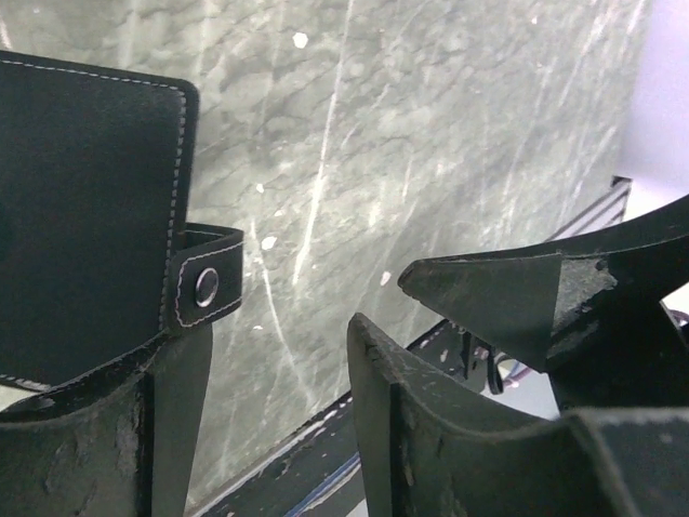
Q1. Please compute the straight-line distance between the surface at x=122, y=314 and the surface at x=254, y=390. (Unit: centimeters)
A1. About 14.3cm, straight-line.

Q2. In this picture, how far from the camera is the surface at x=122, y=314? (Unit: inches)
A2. 5.0in, roughly.

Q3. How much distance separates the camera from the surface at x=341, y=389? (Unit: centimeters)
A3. About 31.9cm from the camera.

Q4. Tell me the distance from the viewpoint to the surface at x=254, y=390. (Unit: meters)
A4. 0.257m.

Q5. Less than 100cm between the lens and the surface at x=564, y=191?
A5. Yes

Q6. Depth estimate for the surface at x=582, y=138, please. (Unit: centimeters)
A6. 48.9cm from the camera.

